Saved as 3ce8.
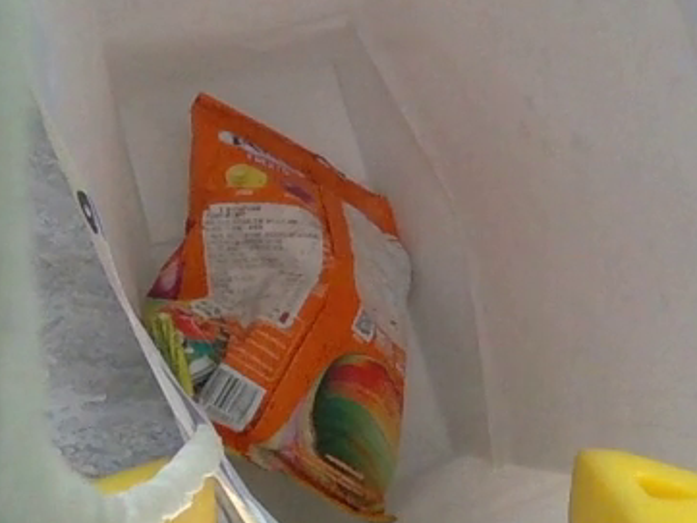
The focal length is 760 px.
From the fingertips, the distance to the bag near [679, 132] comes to 15 centimeters.
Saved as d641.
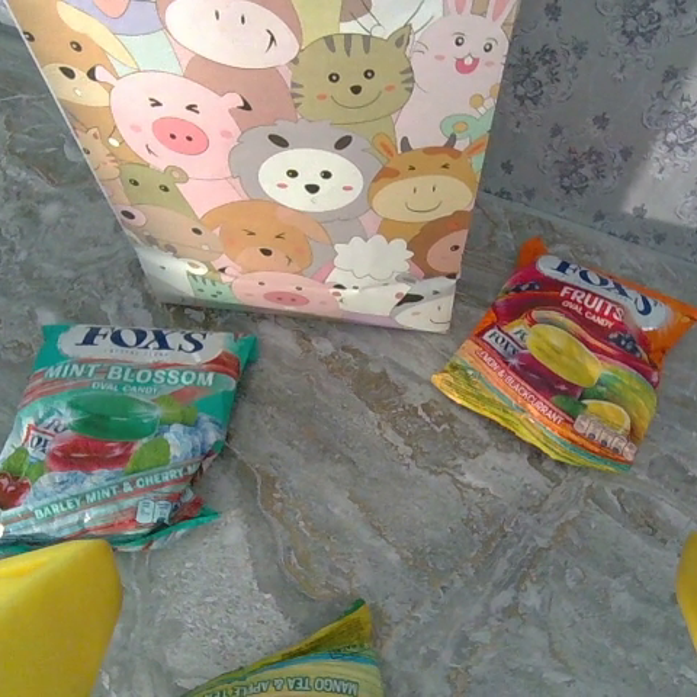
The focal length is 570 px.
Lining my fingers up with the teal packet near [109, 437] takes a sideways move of 15 centimeters to the left.
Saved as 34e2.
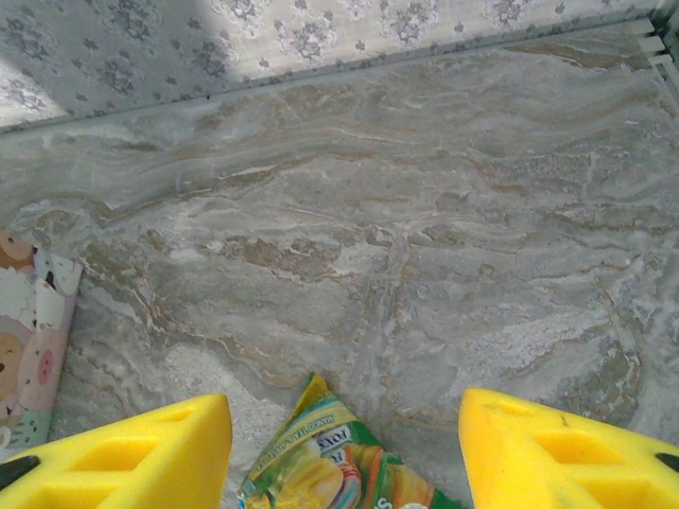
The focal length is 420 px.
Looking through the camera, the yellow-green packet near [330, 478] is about 30 centimeters away.
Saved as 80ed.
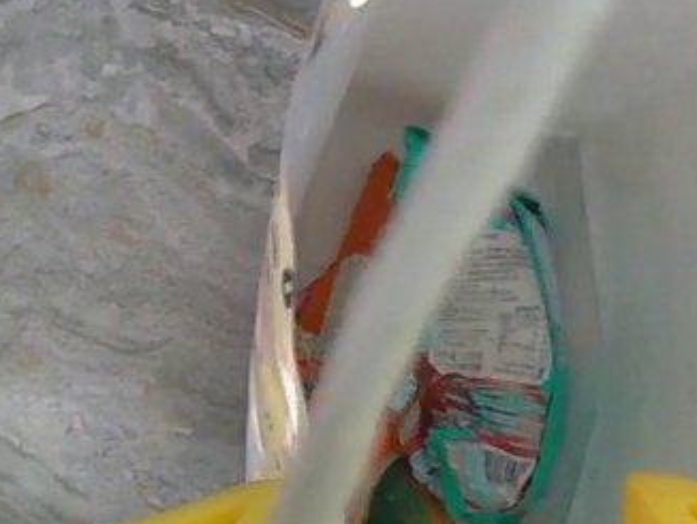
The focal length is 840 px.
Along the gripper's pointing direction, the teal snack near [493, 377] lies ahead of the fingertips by 18 centimeters.
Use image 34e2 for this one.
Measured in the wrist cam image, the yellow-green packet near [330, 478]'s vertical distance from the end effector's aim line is 20 centimeters down.
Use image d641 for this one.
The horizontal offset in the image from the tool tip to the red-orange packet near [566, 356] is 11 centimeters to the right.
